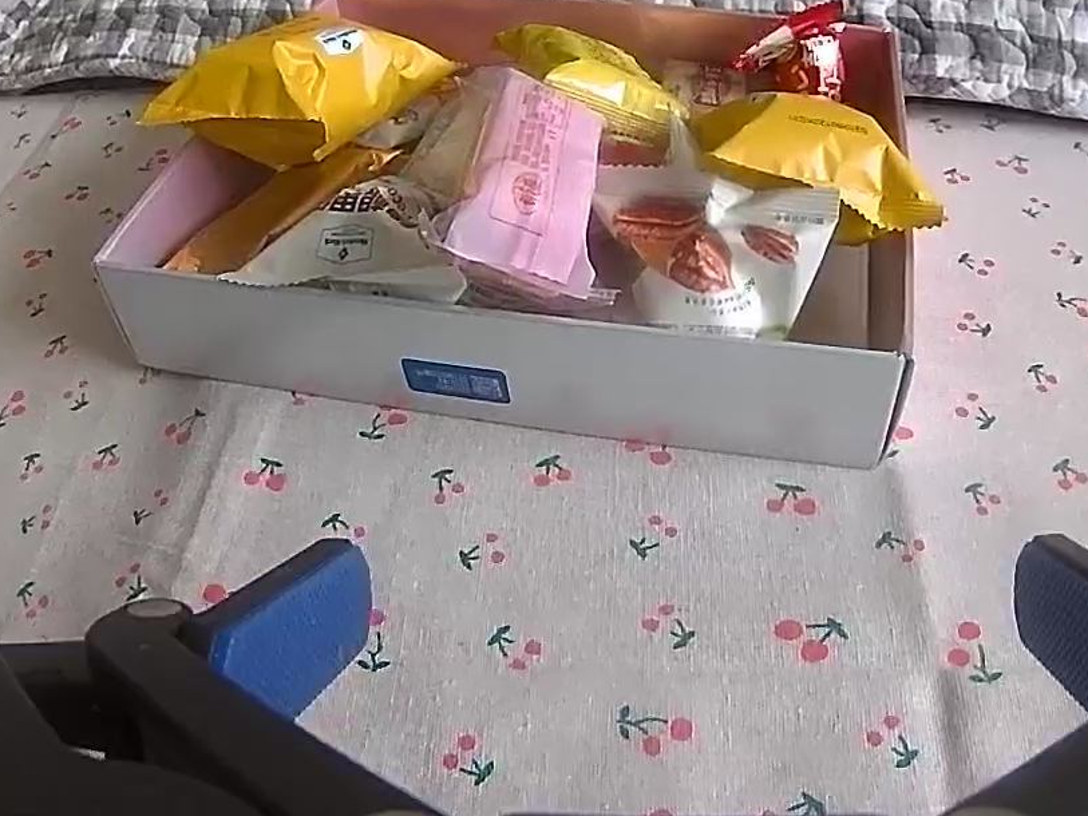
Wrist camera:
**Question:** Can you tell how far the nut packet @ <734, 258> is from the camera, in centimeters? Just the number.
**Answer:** 27.4

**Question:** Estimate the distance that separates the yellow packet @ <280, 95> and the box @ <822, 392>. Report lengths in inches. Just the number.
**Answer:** 8.0

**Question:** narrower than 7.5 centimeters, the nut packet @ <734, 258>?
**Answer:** Yes.

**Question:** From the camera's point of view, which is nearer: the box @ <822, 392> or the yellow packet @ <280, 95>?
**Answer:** box

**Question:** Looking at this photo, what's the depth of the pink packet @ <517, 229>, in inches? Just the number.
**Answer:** 9.8

